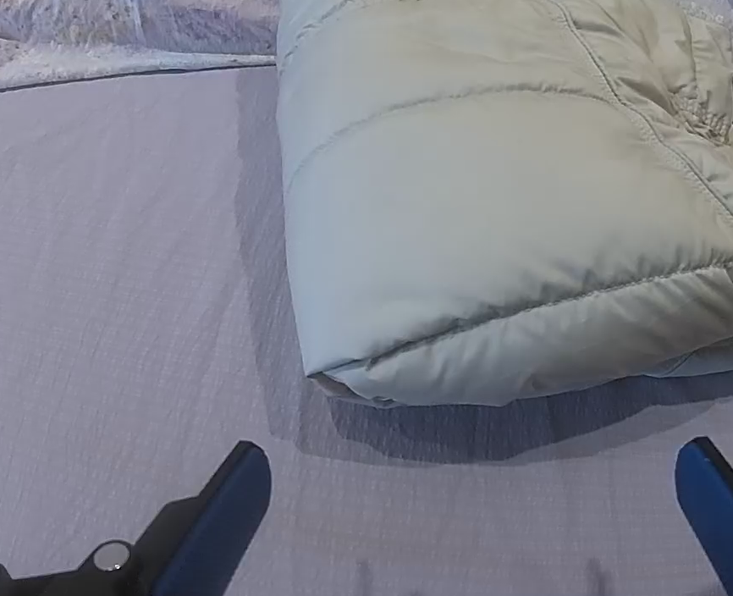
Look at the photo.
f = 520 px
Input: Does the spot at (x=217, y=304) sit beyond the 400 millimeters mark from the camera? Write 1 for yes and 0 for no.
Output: 0
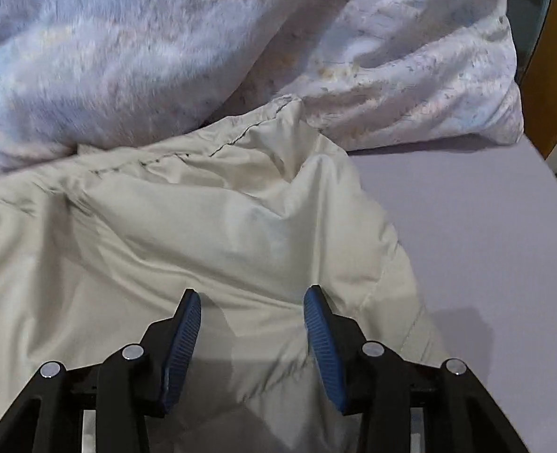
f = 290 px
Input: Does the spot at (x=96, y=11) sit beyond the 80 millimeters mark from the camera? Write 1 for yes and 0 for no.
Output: 1
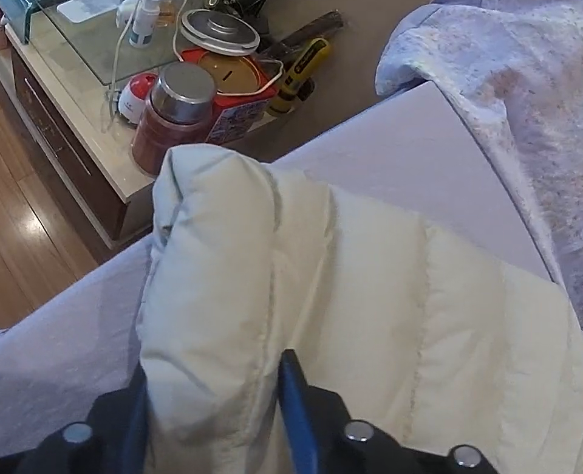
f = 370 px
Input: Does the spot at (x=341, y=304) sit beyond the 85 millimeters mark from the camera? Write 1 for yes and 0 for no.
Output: 1
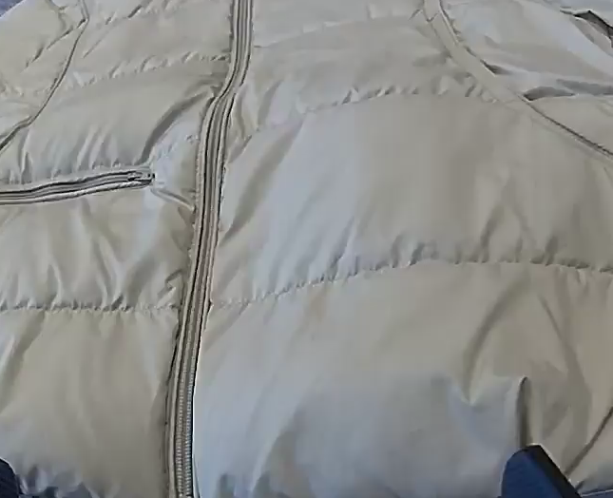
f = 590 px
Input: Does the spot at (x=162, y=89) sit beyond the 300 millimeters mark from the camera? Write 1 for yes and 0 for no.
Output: 1
